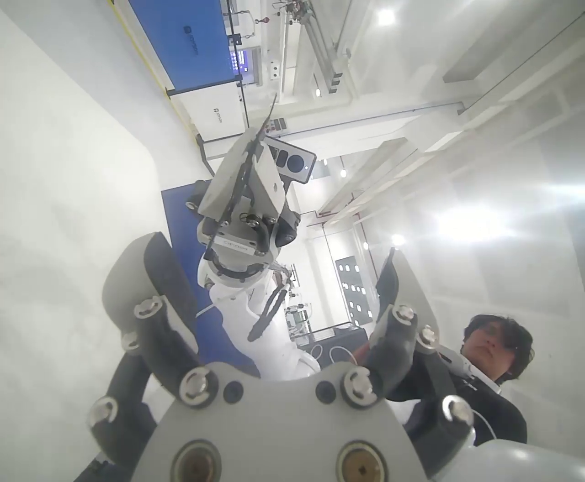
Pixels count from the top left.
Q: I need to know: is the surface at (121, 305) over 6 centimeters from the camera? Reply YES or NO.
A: YES.
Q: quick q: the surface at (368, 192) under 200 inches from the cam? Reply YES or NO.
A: NO.
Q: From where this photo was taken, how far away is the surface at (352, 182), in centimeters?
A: Its depth is about 754 centimeters.
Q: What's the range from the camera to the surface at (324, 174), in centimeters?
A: It's 821 centimeters away.
